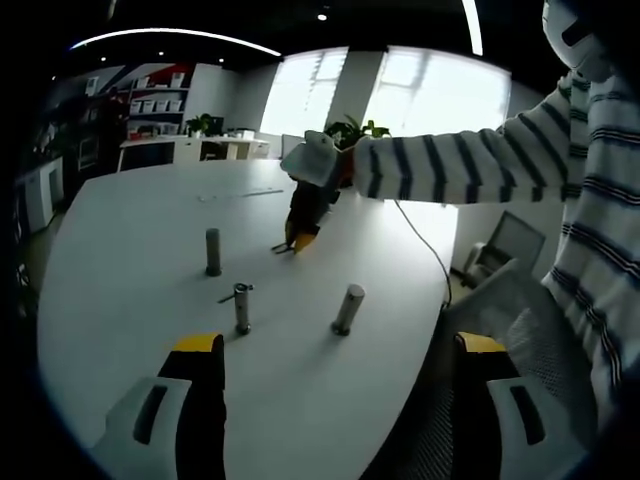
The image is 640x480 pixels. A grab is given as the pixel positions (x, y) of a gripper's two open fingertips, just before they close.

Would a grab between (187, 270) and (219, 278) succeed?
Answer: No

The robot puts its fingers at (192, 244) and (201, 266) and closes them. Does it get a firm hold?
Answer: No

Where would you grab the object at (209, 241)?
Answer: [[198, 244], [229, 257]]

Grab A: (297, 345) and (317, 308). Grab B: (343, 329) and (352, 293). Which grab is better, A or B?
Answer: B

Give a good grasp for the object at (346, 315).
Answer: [[326, 294], [372, 325]]

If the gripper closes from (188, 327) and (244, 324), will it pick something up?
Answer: No

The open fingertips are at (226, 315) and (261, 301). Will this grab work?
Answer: Yes

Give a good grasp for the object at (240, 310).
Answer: [[225, 310], [262, 307]]

